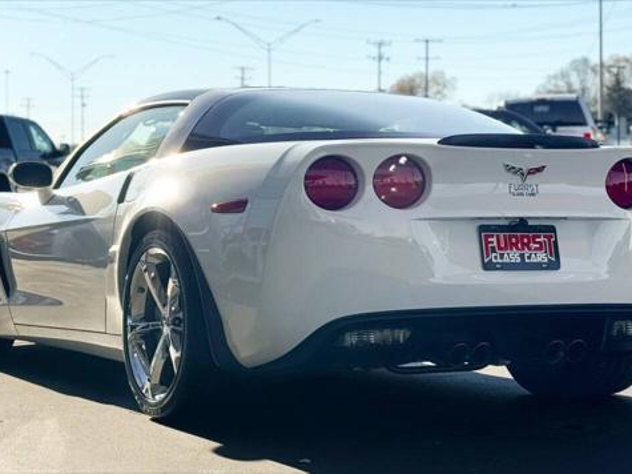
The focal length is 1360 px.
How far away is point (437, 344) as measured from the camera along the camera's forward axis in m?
4.92

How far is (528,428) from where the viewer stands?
5552mm

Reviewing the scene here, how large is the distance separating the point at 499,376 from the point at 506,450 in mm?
2034

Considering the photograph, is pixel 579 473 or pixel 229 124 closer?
pixel 579 473

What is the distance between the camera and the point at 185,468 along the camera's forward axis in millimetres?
4800

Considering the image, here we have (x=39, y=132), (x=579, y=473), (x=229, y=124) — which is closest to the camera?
(x=579, y=473)

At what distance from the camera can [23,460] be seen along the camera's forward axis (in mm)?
4996

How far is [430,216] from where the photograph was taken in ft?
15.8

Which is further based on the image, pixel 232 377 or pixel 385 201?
pixel 232 377

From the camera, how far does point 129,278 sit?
5662 millimetres

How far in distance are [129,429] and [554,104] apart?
20929 millimetres

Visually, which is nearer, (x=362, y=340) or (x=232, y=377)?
(x=362, y=340)

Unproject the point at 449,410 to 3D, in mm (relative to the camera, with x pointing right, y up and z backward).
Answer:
(583, -761, -5957)

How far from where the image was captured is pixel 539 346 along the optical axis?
5.13 metres

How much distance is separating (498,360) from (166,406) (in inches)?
52.2

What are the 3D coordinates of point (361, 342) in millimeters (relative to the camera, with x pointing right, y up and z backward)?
(160, -373, -4800)

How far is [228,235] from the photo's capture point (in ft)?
16.3

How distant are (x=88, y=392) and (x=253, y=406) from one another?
961mm

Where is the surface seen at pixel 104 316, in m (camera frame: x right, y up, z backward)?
(-0.94, -0.35, -6.04)

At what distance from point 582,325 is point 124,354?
6.34 ft

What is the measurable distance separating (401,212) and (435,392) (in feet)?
6.31

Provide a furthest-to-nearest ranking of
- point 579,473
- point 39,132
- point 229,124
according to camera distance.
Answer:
1. point 39,132
2. point 229,124
3. point 579,473

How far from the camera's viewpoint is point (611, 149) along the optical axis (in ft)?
17.0
